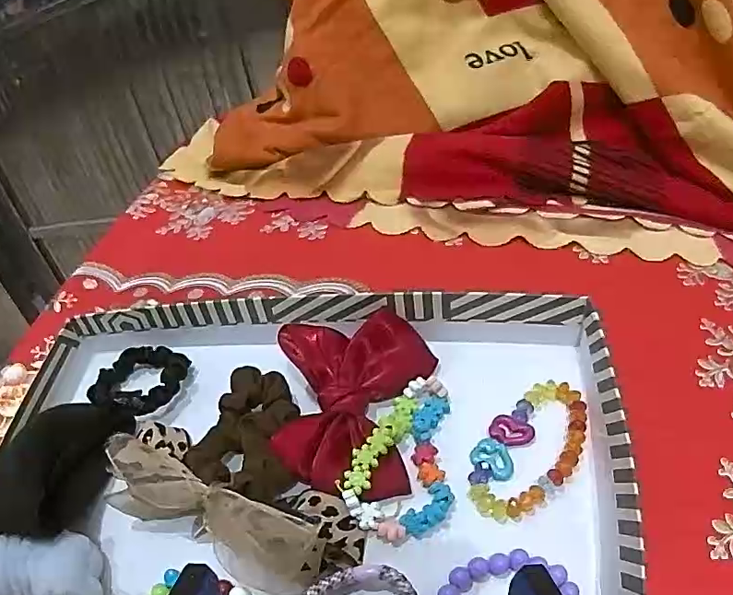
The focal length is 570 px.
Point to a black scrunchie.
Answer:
(141,375)

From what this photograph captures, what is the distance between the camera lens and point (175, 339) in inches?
13.75

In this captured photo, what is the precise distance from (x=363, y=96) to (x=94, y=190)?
0.679 metres

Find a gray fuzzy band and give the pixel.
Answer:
(29, 589)

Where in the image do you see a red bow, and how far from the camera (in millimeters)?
[351, 396], 281 millimeters

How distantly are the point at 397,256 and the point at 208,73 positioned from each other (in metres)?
0.522

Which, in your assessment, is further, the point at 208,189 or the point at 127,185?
the point at 127,185

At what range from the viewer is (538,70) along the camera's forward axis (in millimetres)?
455

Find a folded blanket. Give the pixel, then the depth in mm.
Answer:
(536, 9), 448 mm

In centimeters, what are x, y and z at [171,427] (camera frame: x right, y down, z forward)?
(-10.8, 6.9, 29.4)

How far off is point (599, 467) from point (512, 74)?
1.150 feet

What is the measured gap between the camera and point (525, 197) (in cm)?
42.5

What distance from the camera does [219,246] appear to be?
1.460 ft

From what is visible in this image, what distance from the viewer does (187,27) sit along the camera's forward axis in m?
0.703

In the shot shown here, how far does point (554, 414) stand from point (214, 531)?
0.177 metres

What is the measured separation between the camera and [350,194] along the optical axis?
456 mm

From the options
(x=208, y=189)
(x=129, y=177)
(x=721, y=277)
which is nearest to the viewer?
(x=721, y=277)

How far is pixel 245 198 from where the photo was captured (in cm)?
49.7

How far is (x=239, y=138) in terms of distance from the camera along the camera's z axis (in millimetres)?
528

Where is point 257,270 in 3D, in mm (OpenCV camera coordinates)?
(-79, -21, 413)

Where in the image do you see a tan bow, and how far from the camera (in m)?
(222, 507), 0.231 m

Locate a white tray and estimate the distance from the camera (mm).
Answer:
[614,424], 238 mm

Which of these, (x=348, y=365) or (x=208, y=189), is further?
(x=208, y=189)
